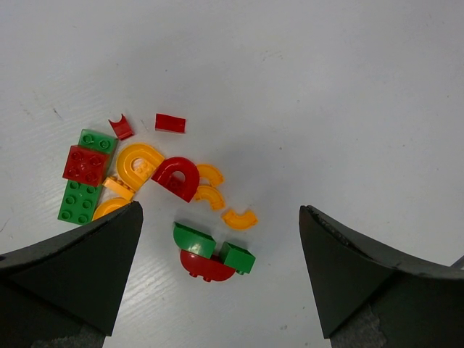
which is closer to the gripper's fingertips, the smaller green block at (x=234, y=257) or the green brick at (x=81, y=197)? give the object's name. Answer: the smaller green block
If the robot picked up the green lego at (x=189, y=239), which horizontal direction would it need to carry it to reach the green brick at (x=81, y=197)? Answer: left
